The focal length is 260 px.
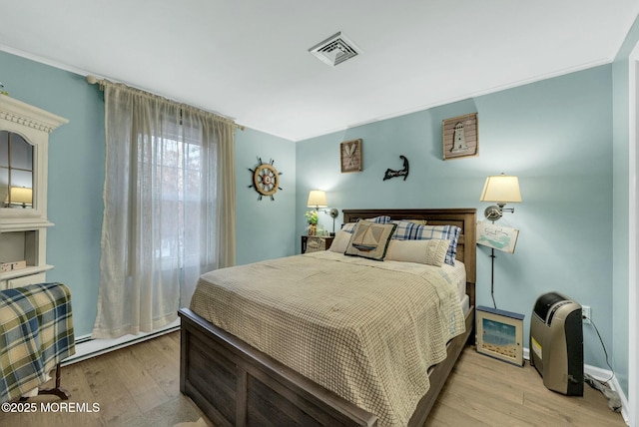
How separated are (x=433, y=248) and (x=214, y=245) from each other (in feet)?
8.07

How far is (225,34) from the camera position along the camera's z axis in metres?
1.80

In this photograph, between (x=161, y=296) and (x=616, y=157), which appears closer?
(x=616, y=157)

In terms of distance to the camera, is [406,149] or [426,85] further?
[406,149]

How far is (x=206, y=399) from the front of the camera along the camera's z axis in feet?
5.25

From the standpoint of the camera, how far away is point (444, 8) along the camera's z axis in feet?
5.09

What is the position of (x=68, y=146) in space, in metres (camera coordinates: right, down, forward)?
(-2.17, -0.58, 2.22)

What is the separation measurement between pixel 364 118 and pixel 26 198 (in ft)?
10.9

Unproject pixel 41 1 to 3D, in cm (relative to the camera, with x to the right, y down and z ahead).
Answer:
(-164, -125, 151)

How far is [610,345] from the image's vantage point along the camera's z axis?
2.00m

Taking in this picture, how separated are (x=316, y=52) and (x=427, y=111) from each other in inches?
63.2

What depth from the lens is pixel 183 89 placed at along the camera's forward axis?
260cm

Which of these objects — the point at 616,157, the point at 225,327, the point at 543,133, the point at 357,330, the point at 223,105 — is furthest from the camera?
the point at 223,105

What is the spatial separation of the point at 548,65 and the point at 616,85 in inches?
18.7

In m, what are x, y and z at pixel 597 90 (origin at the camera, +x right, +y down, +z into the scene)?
(2.27, -1.00, 2.09)

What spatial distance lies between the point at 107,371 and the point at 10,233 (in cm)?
126

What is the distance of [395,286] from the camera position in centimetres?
156

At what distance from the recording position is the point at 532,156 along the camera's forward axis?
7.70ft

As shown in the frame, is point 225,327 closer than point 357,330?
No

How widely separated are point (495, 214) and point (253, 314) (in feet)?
7.83

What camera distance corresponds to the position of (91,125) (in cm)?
234

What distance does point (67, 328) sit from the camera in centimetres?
149

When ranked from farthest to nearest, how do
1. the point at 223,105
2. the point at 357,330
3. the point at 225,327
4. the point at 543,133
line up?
the point at 223,105 > the point at 543,133 > the point at 225,327 > the point at 357,330
